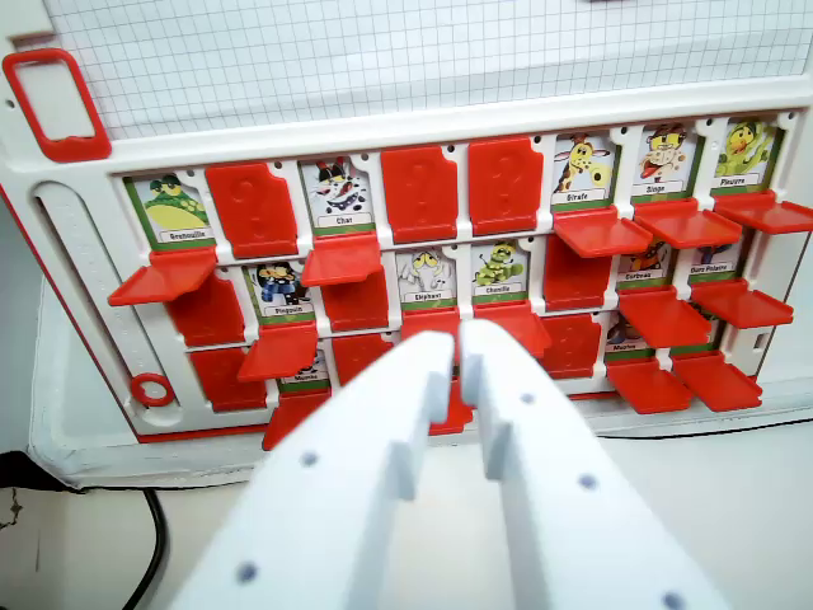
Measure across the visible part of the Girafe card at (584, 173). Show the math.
Real span: about 2.4 cm
Edge pixels: (554, 173), (614, 173)
Apparent span = 614 - 554 = 60 px
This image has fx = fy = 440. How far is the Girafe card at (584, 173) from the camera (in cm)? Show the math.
Distance = focal length * real span / apparent span = 440 * 2.4 / 60 = 17.6 cm
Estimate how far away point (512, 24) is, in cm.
14.2
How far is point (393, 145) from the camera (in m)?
0.156
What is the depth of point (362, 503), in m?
0.055
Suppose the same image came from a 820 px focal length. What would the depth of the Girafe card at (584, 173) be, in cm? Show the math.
Distance = focal length * real span / apparent span = 820 * 2.4 / 60 = 32.8 cm
